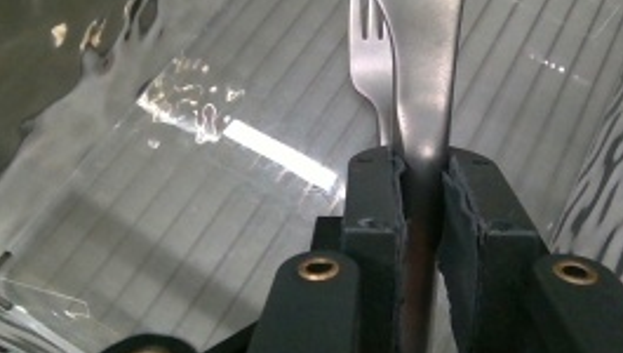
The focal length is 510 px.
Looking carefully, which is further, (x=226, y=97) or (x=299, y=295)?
(x=226, y=97)

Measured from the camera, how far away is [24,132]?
0.155 m

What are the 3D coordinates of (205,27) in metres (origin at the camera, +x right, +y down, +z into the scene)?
(-0.040, -0.057, 0.197)

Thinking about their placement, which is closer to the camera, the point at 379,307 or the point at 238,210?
the point at 379,307

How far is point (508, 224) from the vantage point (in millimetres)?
71

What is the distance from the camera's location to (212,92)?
188mm

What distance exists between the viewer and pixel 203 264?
6.62 inches

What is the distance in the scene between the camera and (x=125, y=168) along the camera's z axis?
0.181 meters

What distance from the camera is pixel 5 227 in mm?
174

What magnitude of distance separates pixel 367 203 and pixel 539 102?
133 millimetres

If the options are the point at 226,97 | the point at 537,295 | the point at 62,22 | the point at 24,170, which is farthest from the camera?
the point at 226,97

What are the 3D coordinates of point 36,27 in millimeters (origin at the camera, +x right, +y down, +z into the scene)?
(-70, -38, 137)

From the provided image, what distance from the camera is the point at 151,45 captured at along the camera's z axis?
0.179 metres

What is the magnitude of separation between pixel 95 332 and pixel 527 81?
0.170m

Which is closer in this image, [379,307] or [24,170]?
[379,307]

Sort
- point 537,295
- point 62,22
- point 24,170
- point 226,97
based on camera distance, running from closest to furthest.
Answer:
point 537,295, point 62,22, point 24,170, point 226,97

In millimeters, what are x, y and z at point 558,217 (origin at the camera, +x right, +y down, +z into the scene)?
(84, 14, 167)

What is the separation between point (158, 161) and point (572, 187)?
143mm

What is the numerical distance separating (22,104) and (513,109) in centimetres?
15.8

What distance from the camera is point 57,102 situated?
0.158 meters

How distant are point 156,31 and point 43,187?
63 mm

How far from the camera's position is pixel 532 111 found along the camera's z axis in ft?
0.594
